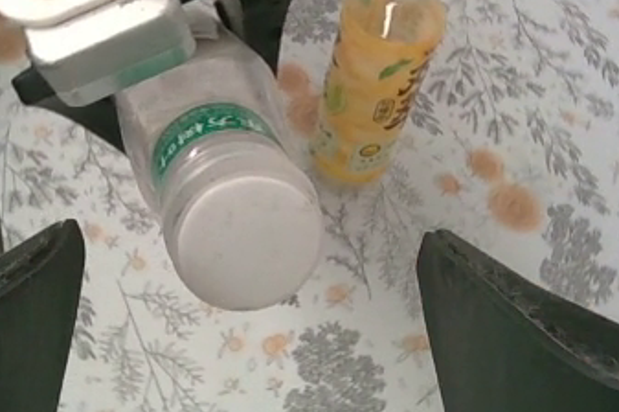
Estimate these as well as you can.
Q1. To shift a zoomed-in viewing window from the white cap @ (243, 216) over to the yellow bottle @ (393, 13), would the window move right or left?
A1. right

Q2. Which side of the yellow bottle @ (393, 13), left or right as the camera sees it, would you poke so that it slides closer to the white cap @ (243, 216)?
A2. right

